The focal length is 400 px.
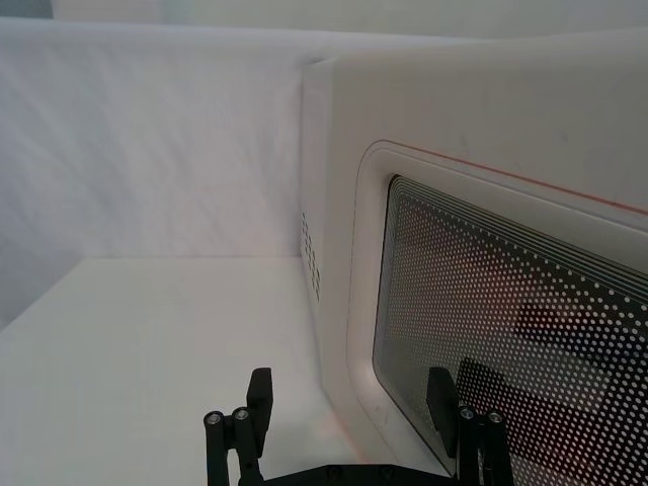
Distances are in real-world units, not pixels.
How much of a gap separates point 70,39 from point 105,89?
0.058 metres

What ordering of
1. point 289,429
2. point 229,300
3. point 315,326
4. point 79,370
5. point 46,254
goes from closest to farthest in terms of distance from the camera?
1. point 289,429
2. point 79,370
3. point 315,326
4. point 229,300
5. point 46,254

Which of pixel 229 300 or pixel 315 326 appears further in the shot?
pixel 229 300

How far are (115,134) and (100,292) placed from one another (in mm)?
189

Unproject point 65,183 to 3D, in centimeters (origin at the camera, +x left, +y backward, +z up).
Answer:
(32.7, -49.7, 7.4)

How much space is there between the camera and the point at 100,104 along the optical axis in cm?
46.6

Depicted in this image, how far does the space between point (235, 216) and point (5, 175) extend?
0.277 m

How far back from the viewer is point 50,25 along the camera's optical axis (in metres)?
0.431

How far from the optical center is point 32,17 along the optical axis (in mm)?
515

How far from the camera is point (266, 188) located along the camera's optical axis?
0.531 metres

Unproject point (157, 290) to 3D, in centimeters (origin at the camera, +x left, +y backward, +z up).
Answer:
(19.9, -46.7, -5.5)

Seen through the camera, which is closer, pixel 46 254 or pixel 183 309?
pixel 183 309

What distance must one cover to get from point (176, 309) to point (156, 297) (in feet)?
0.130

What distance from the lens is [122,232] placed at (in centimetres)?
53.0

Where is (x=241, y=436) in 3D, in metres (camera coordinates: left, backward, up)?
(0.033, -0.151, -0.073)

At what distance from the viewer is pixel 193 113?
0.483m

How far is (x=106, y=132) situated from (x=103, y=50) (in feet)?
0.297

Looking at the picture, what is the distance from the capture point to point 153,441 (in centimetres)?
27.7

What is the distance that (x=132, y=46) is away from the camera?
446 millimetres

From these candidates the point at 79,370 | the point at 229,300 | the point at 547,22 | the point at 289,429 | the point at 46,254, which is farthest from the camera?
the point at 547,22

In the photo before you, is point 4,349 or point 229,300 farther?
point 229,300

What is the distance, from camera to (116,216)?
521 mm

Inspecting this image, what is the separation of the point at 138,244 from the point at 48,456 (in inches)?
12.51
